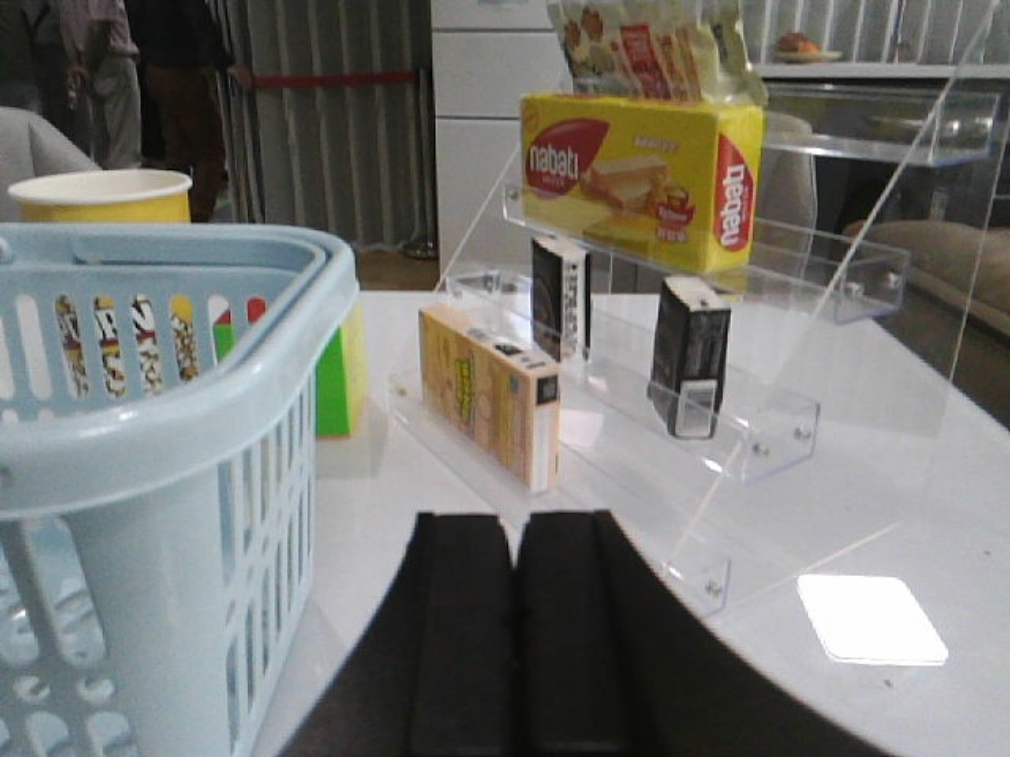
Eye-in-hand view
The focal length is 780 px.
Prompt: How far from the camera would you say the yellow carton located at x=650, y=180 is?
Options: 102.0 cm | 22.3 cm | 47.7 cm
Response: 47.7 cm

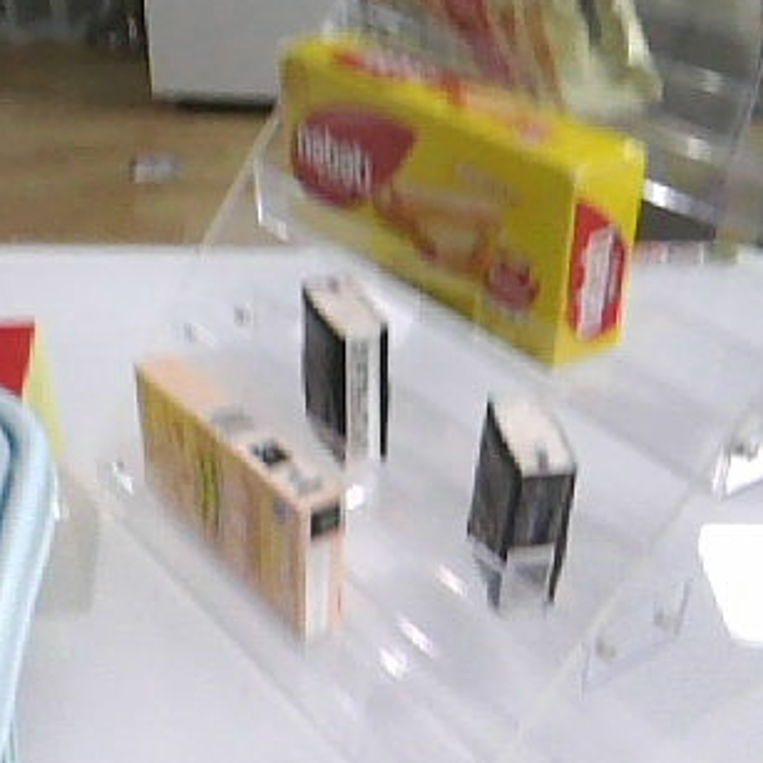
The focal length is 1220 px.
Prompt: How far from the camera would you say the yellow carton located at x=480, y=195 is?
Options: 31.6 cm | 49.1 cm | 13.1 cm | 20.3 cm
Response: 49.1 cm

